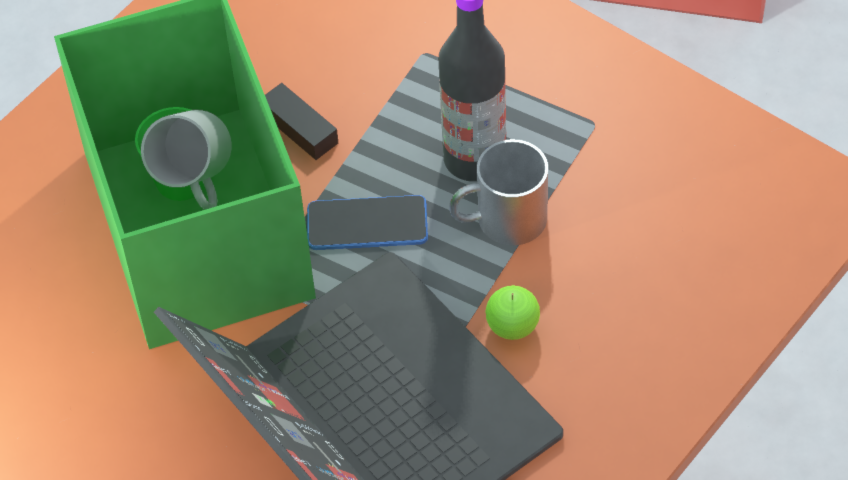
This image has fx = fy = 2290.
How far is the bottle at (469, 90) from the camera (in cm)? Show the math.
Physical size ≈ 7.4 cm
Endpoints: (440, 92), (505, 89)
Size in pixels = √((505 - 440)² + (92 - 89)²) = 65 px
Distance = focal length · physical size / size in pixels = 2290 · 7.4 / 65 = 260.7 cm
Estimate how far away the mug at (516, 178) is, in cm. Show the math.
Physical size ≈ 11.8 cm
Endpoints: (486, 234), (534, 146)
Size in pixels = √((534 - 486)² + (234 - 146)²) = 100 px
Distance = focal length · physical size / size in pixels = 2290 · 11.8 / 100 = 270.2 cm
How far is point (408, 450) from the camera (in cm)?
251.1
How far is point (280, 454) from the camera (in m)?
2.322
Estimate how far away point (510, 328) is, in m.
2.567
